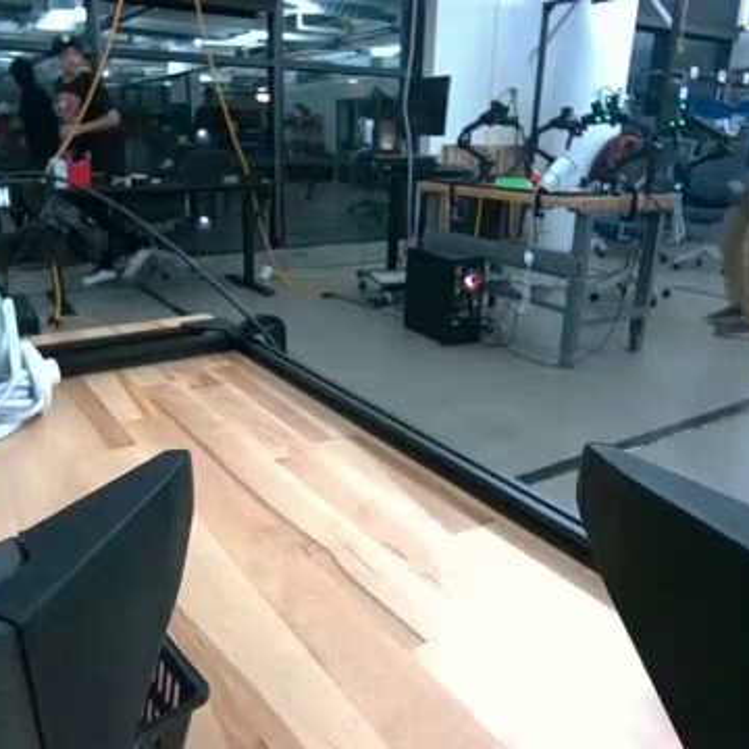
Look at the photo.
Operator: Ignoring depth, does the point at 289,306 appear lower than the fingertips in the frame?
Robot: no
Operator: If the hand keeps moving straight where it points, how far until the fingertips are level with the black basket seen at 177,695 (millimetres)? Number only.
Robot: 101
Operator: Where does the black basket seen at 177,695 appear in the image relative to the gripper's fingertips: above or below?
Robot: below
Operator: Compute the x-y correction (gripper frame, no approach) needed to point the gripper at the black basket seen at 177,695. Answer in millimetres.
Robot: 72 to the left, then 149 down
